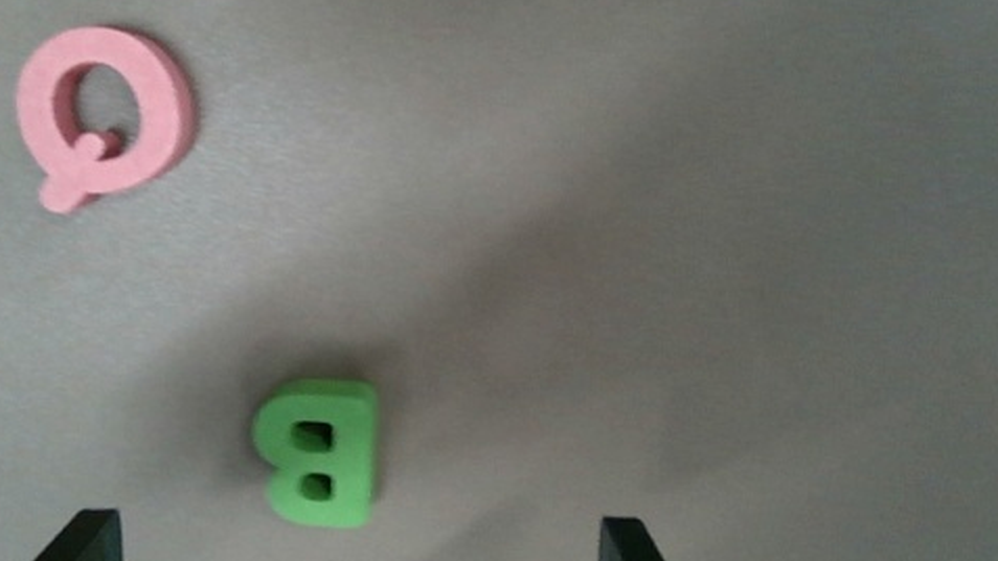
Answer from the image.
### Any idea how wide the pink letter at pixel column 82, row 162 is? No need to be exact.
approx. 34 mm

### Hey, how wide's the green letter at pixel column 314, row 430? No need to be exact.
approx. 25 mm

### How far back from the lens is the pink letter at pixel column 82, row 162? No need to be exact.
approx. 159 mm

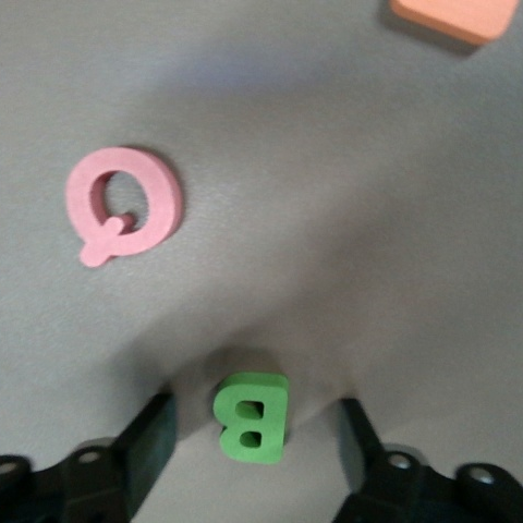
### How far back from the lens is the pink letter at pixel column 109, row 236? No need to be exact.
approx. 127 mm

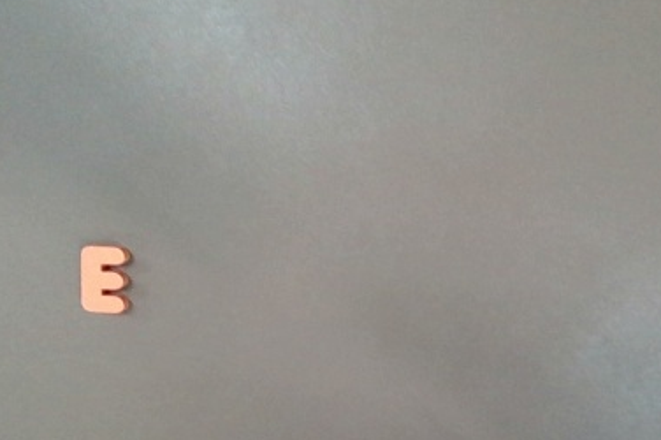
### How far back from the lens is the orange letter? No need to be exact.
approx. 322 mm

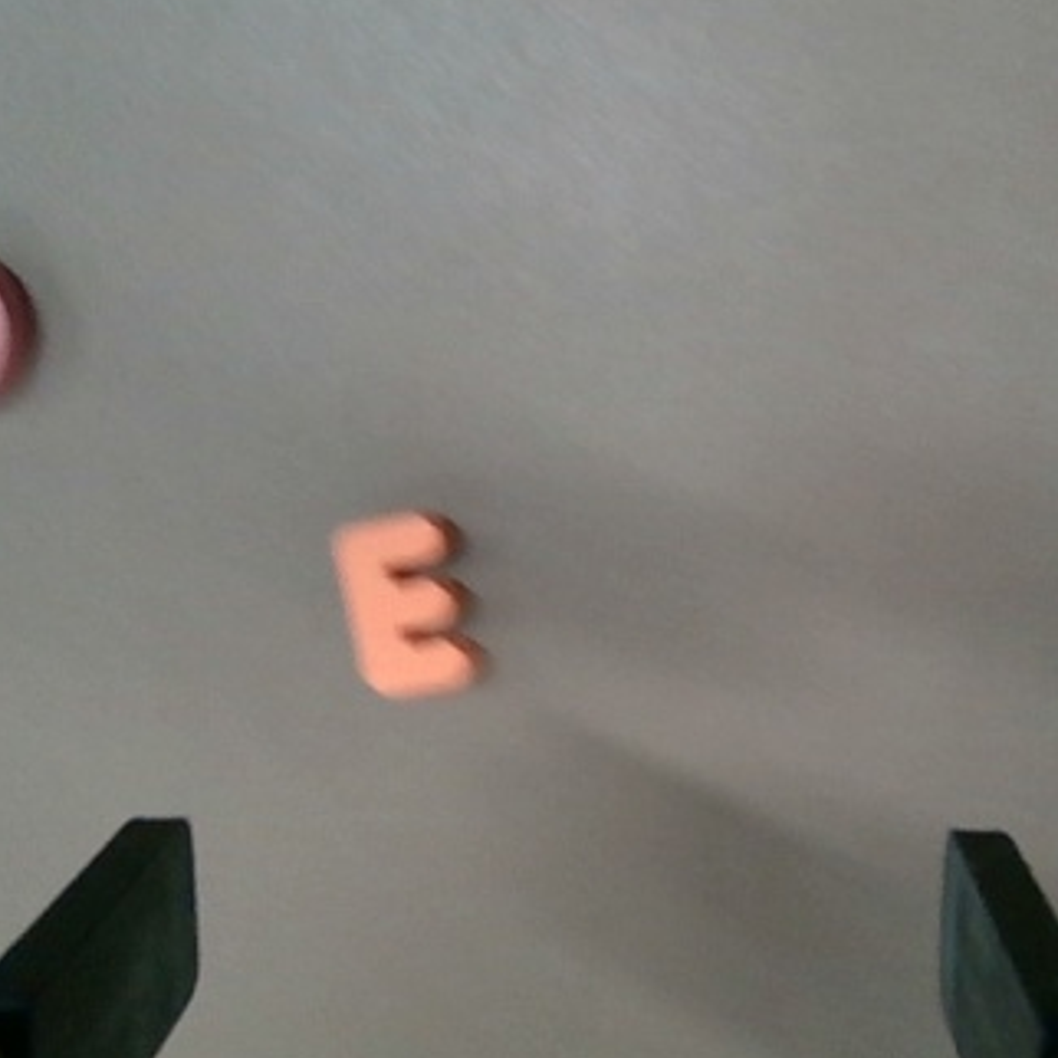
### How far back from the lens is the orange letter? No need to be exact.
approx. 233 mm

